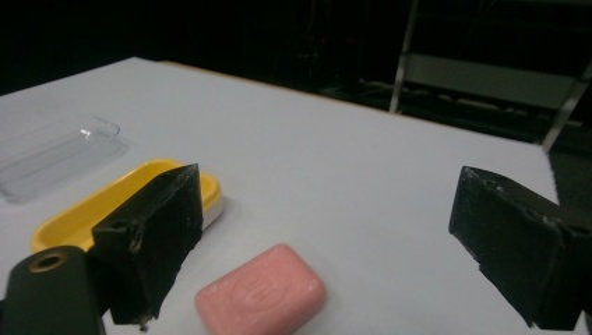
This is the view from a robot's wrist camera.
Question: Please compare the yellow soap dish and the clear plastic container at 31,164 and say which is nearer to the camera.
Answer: the yellow soap dish

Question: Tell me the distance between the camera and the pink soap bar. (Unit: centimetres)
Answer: around 19.6 cm

